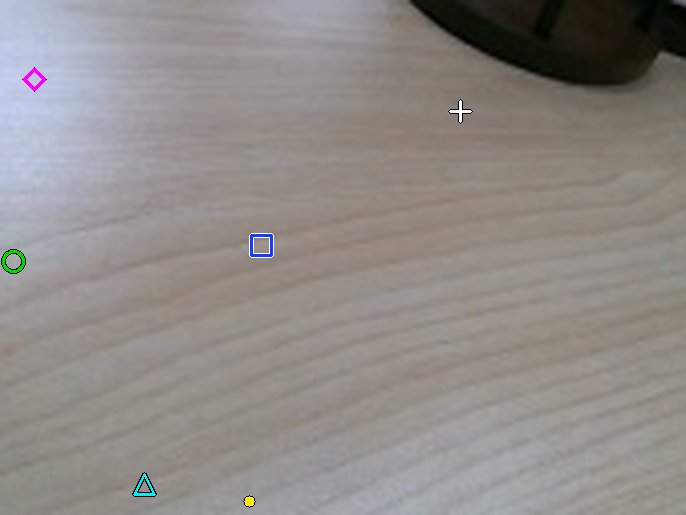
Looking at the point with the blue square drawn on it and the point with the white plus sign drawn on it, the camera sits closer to the point with the blue square drawn on it.
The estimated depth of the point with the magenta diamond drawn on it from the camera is 21 cm.
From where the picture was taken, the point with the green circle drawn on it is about 17 cm away.
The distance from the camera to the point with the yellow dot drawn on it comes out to 15 cm.
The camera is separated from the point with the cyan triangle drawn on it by 14 cm.
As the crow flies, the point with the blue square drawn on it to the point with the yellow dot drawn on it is 7 cm.
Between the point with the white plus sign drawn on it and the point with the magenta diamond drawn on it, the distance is 13 cm.
